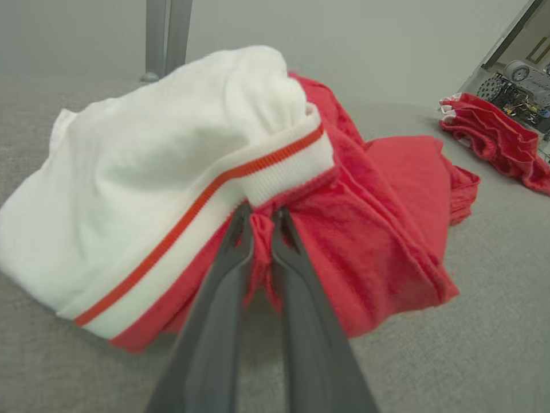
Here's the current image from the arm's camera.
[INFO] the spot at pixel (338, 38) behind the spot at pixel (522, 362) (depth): 0.460 metres
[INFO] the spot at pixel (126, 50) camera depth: 0.482 metres
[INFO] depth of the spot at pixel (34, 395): 0.095 metres
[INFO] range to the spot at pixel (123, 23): 0.448 metres
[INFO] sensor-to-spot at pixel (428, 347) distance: 0.173 metres
